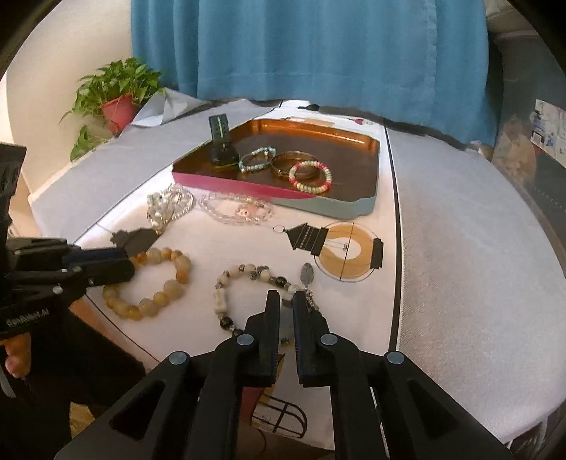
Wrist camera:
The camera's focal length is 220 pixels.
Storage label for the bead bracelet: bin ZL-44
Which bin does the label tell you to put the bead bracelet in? Bin ZL-44
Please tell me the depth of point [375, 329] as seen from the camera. 0.118 meters.
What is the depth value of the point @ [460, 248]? Close to 0.164 meters.
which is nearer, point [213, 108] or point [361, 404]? Point [361, 404] is nearer.
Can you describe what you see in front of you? I see a pale table with several beaded bracelets lying on it and an open tray holding a few more round bands. Black gripper parts reach in from the bottom and left edges. Behind the table are a curtain and a leafy potted plant.
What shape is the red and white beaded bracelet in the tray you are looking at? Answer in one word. Round
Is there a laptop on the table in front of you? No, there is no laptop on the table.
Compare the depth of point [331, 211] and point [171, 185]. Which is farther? point [171, 185]
